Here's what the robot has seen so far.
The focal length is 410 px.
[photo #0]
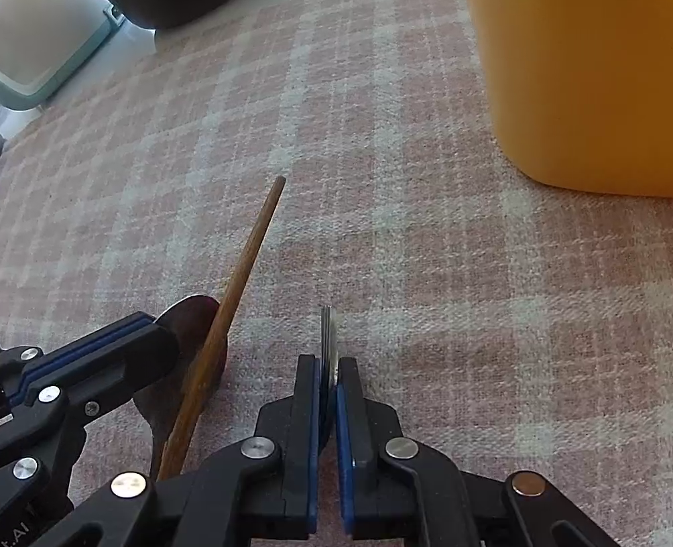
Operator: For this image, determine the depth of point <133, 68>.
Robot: 27.5 centimeters
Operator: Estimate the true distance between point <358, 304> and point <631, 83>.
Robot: 10.7 centimeters
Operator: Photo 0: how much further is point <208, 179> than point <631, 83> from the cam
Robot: 11.5 centimeters
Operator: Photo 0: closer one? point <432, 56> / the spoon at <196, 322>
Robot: The spoon at <196, 322>
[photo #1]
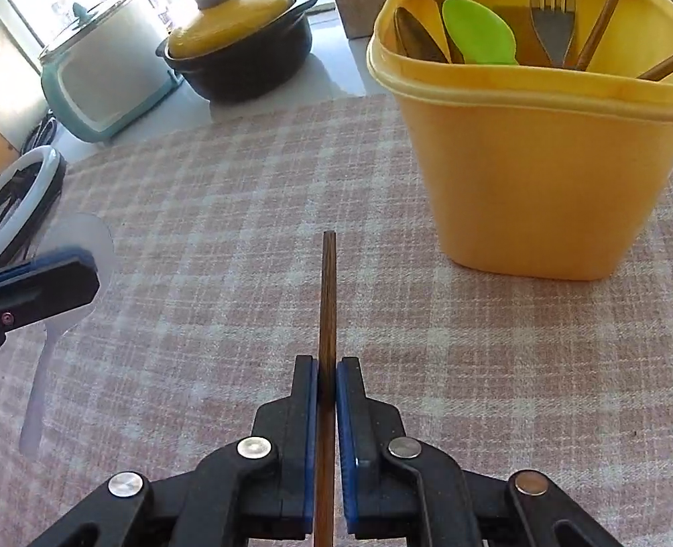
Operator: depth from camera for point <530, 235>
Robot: 18.1 centimeters
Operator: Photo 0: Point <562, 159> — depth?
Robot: 11.2 centimeters
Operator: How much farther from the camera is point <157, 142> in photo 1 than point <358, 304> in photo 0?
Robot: 27.6 centimeters
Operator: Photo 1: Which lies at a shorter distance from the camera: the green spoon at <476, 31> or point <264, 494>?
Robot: Point <264, 494>
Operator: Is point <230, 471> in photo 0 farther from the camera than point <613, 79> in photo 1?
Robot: Nope
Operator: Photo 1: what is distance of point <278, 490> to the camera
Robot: 7.1 centimeters
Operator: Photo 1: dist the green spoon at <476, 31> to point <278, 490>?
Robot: 16.5 centimeters
